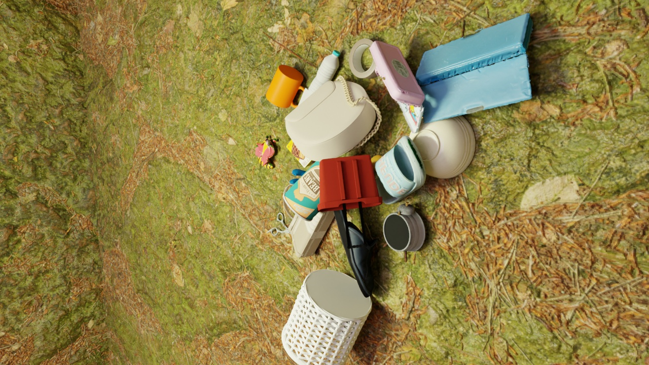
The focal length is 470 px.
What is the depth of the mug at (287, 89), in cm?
133.1
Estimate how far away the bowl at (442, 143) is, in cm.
99.9
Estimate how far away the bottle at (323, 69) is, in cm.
123.5
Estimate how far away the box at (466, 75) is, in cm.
90.9
